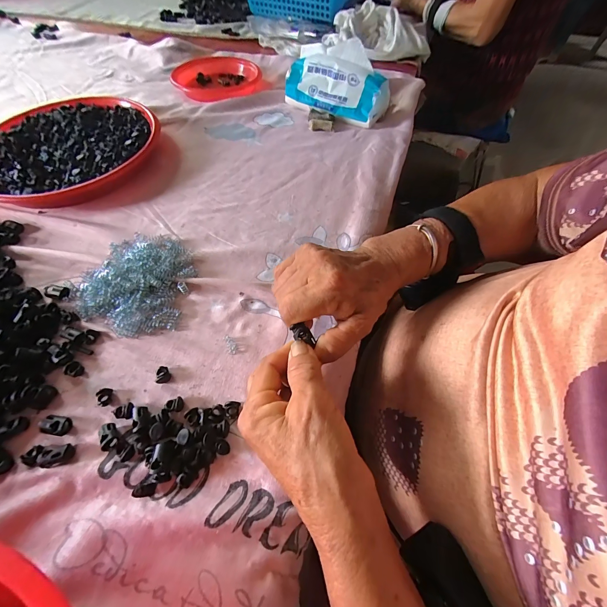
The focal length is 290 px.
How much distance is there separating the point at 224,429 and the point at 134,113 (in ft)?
1.637

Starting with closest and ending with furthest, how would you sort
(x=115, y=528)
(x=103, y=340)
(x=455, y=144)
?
(x=115, y=528), (x=103, y=340), (x=455, y=144)

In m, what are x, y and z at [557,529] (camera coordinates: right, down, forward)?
(0.118, 0.105, 0.134)

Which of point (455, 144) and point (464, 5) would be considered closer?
point (464, 5)

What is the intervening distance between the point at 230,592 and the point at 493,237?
1.162 feet

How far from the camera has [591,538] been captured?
11.7 centimetres

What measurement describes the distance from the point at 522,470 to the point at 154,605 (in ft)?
0.775

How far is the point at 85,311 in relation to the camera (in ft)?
0.949

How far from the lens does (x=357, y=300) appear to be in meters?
0.224

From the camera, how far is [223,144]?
0.447 meters

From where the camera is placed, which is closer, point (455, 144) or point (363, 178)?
point (363, 178)

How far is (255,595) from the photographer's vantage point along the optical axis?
18.0cm

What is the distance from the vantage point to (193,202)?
0.380m

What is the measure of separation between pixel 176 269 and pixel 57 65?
0.682 metres

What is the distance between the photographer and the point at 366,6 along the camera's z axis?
66.1 cm

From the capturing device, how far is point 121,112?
45.5 centimetres

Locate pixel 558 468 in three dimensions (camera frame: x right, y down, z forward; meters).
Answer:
(0.127, 0.082, 0.143)

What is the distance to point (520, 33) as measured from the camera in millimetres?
702

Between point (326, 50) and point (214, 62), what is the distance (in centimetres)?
28.1

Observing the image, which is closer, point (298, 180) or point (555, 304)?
point (555, 304)

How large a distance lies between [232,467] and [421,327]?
19.6cm

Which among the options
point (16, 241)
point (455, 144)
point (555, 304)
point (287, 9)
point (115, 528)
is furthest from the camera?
point (455, 144)

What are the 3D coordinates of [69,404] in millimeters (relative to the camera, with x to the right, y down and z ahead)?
(-200, 87, 248)
